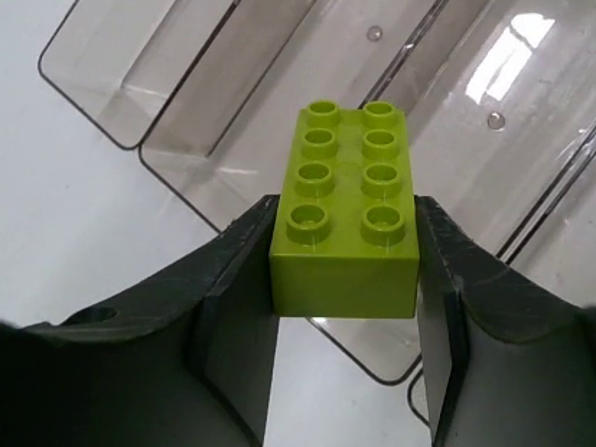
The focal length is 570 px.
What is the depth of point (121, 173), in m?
0.330
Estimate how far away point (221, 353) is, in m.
0.085
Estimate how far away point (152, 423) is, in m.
0.062
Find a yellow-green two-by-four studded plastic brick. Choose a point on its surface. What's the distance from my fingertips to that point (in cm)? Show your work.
Where the fingertips would meet: pixel (346, 208), depth ~ 14.9 cm
Yellow-green two-by-four studded plastic brick: pixel (344, 211), depth ~ 12.6 cm
Forward = object depth - fingertip depth = 12.6 - 14.9 = -2.3 cm
Right of the fingertips ~ 0.0 cm
Down from the fingertips ~ -0.2 cm
Total distance = sqrt(forward**2 + right**2 + down**2) = sqrt((-2.3)**2 + 0.0**2 + (-0.2)**2) = 2.3 cm
